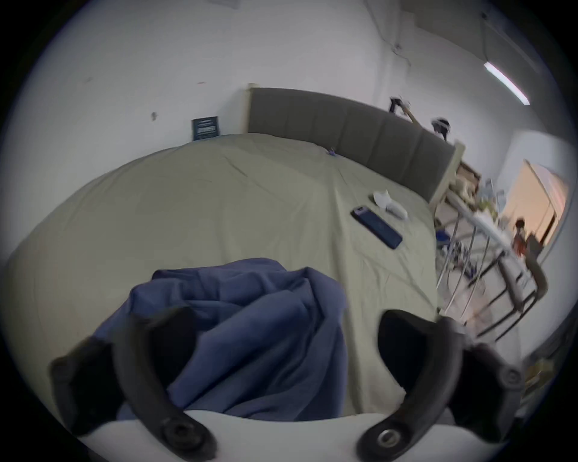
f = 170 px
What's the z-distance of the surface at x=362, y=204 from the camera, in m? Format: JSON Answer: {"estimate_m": 0.426}
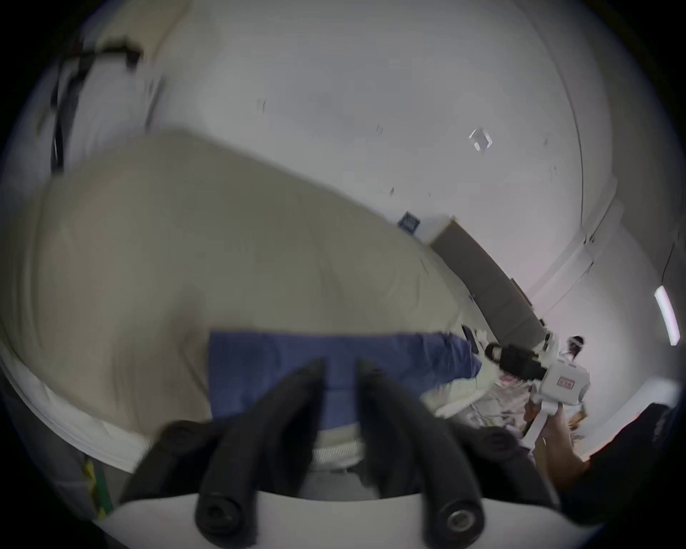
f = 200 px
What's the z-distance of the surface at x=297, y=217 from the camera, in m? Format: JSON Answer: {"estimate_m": 0.569}
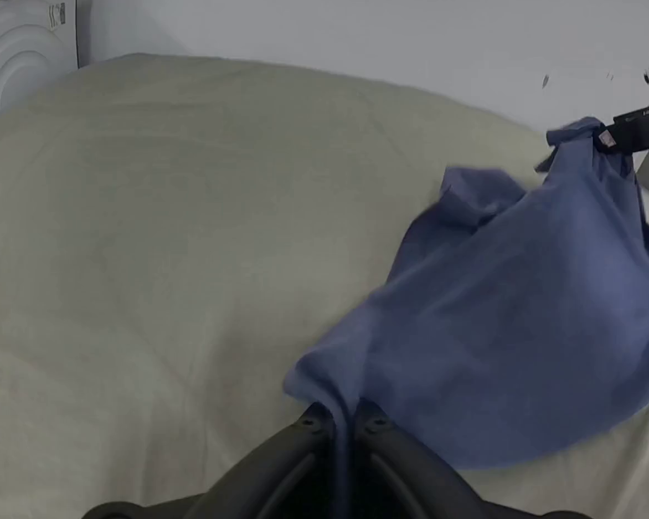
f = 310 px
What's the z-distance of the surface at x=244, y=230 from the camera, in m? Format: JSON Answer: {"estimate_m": 0.212}
